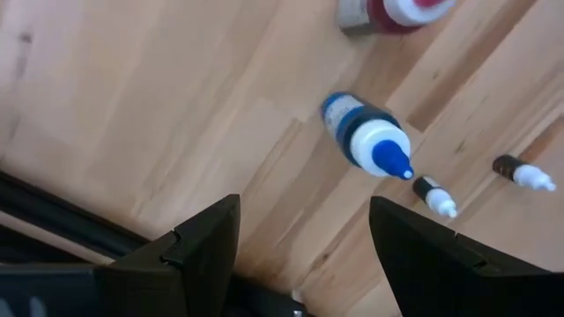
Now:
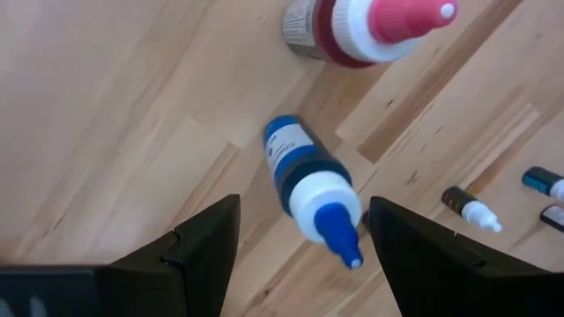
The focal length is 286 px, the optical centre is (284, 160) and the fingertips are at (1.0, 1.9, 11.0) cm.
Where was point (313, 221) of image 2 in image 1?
[371, 156]
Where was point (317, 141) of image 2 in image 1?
[369, 104]
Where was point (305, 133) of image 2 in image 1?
[358, 101]
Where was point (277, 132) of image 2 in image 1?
[333, 104]
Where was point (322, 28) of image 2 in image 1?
[374, 1]
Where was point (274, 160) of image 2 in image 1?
[334, 126]
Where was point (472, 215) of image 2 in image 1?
[523, 177]
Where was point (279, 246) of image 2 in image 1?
[338, 210]
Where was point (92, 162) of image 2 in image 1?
[187, 137]
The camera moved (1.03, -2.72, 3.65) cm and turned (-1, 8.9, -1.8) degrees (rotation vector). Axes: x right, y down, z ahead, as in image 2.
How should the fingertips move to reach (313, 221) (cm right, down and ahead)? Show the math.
In image 1: (371, 156)
Lens distortion: small
Without the rotation = (371, 156) rotated by (1, -8.9, 1.8) degrees = (324, 153)
Disparity in y = 153 − 221 = -68 px
Pixels from centre = 153 − 160 = -7 px
Depth = (focal length × move down − pixels from centre × move ahead) ÷ disparity = (286 × (-2.72) − (-7) × 3.65) ÷ (-68) = (-777.92 − (-25.55)) ÷ (-68) = -752.37 ÷ (-68) = 11.1 cm
Right of the camera = (x − centre x) × depth ÷ focal length = (313 − 284) × 11.1 ÷ 286 = 1.1 cm
Down from the camera = (y − centre y) × depth ÷ focal length = (221 − 160) × 11.1 ÷ 286 = 2.4 cm
From the fingertips = (right, down, depth) − fingertips = (1.1, 2.4, 11.1) − (1.0, 1.9, 11.0) = (0.1, 0.5, 0.1) cm
Between the fingers? yes
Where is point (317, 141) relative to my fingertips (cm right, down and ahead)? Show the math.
In image 1: (369, 104)
Lens distortion: small
Without the rotation = (369, 104) rotated by (1, -8.9, 1.8) degrees = (324, 103)
Disparity in y = 103 − 141 = -38 px
Pixels from centre = 103 − 160 = -57 px
Depth = (focal length × move down − pixels from centre × move ahead) ÷ disparity = (286 × (-2.72) − (-57) × 3.65) ÷ (-38) = (-777.92 − (-208.05)) ÷ (-38) = -569.87 ÷ (-38) = 15.0 cm
Right of the camera = (x − centre x) × depth ÷ focal length = (317 − 284) × 15.0 ÷ 286 = 1.7 cm
Down from the camera = (y − centre y) × depth ÷ focal length = (141 − 160) × 15.0 ÷ 286 = -1.0 cm
From the fingertips = (right, down, depth) − fingertips = (1.7, -1.0, 15.0) − (1.0, 1.9, 11.0) = (0.7, -2.9, 4.0) cm
Between the fingers? no
